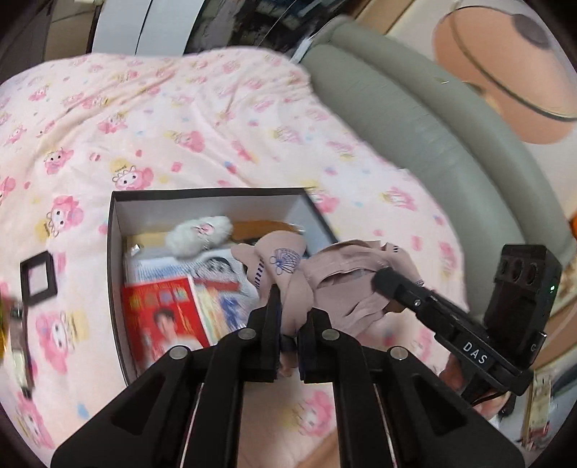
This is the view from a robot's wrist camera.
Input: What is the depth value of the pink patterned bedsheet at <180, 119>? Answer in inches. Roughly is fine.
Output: It's roughly 19 in from the lens.
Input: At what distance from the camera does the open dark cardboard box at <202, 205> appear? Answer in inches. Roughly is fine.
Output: Looks like 11 in.
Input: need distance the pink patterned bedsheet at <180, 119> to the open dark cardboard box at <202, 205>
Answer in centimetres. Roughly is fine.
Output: Best guess: 36 cm.
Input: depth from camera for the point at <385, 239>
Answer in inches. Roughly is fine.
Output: I'd estimate 17 in.
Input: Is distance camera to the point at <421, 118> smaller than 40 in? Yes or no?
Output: yes
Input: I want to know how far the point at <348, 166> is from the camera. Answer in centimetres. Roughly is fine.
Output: The depth is 55 cm.
